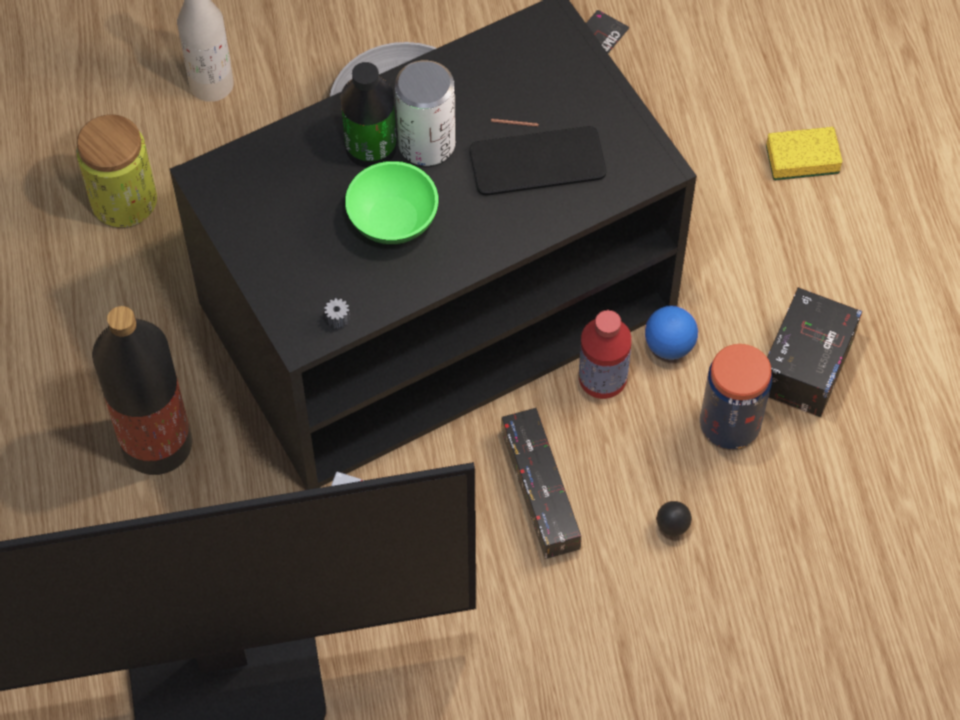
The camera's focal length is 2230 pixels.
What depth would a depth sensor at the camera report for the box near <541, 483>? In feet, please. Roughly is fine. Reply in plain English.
9 feet from the camera.
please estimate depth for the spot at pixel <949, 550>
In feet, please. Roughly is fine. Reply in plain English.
9 feet.
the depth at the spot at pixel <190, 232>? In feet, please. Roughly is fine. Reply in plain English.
Depth: 9 feet.
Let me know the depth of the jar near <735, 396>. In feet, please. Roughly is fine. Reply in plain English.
That's 9 feet.
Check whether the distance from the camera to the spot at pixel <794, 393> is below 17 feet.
Yes.
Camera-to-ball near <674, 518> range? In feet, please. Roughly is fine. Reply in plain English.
Somewhere near 9 feet.
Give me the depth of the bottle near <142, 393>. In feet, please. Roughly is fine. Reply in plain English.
The camera is 8 feet from the bottle near <142, 393>.
